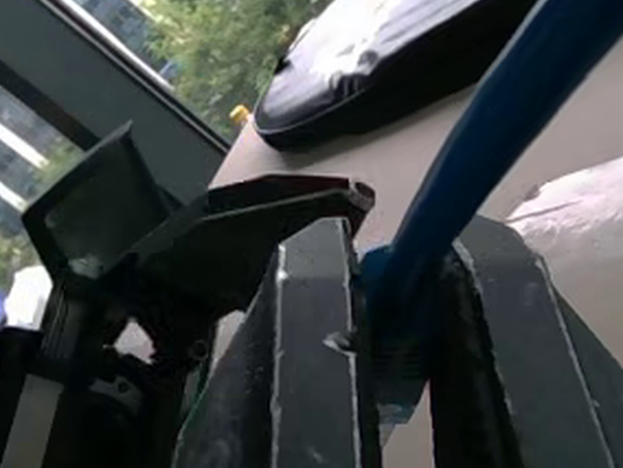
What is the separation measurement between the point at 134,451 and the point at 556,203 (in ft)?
0.819

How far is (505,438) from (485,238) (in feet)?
0.080

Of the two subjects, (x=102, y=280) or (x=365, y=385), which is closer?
(x=365, y=385)

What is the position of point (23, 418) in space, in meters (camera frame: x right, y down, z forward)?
(-0.057, 0.036, 0.174)

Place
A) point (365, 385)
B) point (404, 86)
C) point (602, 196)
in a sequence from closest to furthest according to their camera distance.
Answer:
point (365, 385) → point (602, 196) → point (404, 86)

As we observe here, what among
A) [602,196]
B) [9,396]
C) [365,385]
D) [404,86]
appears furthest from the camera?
[404,86]

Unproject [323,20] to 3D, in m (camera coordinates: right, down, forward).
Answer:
(0.011, -0.186, 0.745)

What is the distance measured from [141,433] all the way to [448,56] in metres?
0.414

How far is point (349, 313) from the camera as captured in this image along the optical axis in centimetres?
7.6

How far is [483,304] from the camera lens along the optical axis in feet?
0.249

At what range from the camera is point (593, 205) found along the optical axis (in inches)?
14.40

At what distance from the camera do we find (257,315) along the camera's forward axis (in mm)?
78

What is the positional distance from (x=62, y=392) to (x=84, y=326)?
15 mm

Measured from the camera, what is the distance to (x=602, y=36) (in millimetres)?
61

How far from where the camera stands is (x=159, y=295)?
201 mm

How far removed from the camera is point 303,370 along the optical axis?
2.74 inches

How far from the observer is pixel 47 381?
18.0 cm

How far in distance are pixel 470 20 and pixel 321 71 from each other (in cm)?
16.8

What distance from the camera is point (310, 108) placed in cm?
64.8

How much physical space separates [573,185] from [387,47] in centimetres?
23.8

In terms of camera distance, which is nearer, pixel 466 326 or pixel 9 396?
pixel 466 326

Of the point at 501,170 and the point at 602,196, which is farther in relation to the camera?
the point at 602,196

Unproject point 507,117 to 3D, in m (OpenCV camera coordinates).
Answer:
(0.015, -0.009, 0.066)
